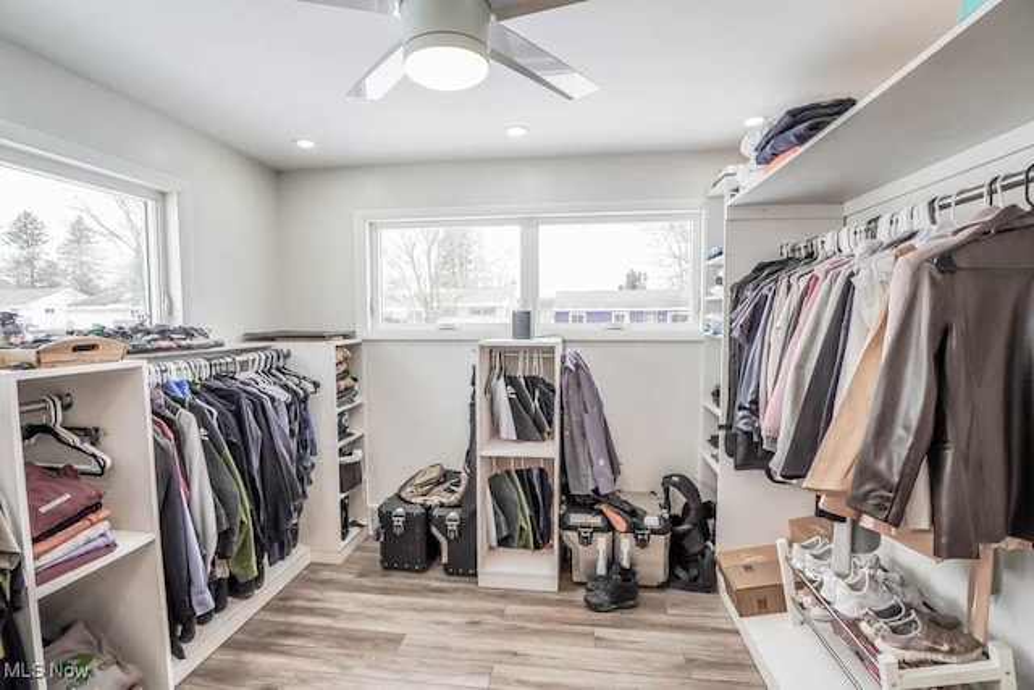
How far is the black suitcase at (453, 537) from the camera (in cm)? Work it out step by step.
Edge pixels: (452, 507), (454, 576)
Actual span across the line of sight: about 37.9 cm
Span in the image = sqrt((454 - 452)^2 + (576 - 507)^2) = 69 px
Focal length: about 460 px
Distance = focal length * actual span / span in the image = 460 * 37.9 / 69 = 252.7 cm
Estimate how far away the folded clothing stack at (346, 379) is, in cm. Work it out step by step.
Edge pixels: (344, 345), (348, 403)
Actual span across the line of sight: about 35.4 cm
Span in the image = sqrt((348 - 344)^2 + (403 - 345)^2) = 58 px
Distance = focal length * actual span / span in the image = 460 * 35.4 / 58 = 280.8 cm
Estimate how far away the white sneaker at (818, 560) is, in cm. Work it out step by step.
Edge pixels: (818, 547), (818, 581)
Actual span across the line of sight: about 12.9 cm
Span in the image = 581 - 547 = 34 px
Distance = focal length * actual span / span in the image = 460 * 12.9 / 34 = 174.5 cm
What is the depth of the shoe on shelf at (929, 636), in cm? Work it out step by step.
Edge pixels: (872, 643), (983, 643)
Actual span across the line of sight: about 30.7 cm
Span in the image = 983 - 872 = 111 px
Distance = focal length * actual span / span in the image = 460 * 30.7 / 111 = 127.2 cm
